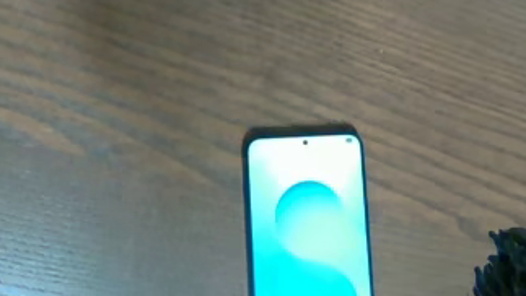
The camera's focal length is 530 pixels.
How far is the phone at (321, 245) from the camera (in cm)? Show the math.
Real span: about 7.5 cm
Edges: (248, 249), (370, 243)
Apparent span = sqrt((370 - 248)^2 + (249 - 243)^2) = 122 px
Distance = focal length * real span / apparent span = 530 * 7.5 / 122 = 32.6 cm
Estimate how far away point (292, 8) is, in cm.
33.9
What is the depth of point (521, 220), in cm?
35.8
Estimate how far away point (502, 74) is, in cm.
37.2
